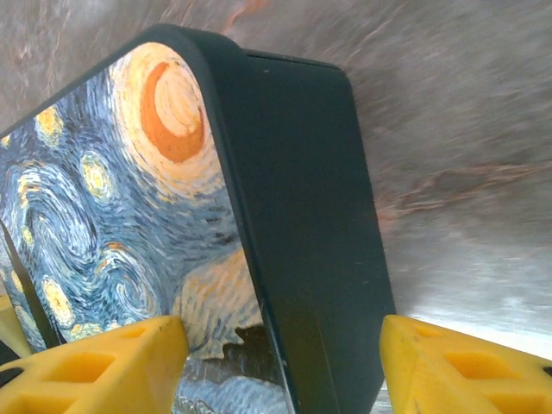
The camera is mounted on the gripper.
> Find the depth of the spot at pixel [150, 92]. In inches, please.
Around 3.0 inches
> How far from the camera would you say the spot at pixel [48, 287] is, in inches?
Around 5.5 inches
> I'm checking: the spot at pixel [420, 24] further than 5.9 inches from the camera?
No
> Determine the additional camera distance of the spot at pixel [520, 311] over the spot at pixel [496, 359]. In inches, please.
Around 1.7 inches
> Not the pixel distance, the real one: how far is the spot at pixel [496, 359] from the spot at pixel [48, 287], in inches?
Around 6.2 inches
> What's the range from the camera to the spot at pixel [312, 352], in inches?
Around 3.3 inches
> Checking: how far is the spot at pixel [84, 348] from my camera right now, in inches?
Around 2.8 inches
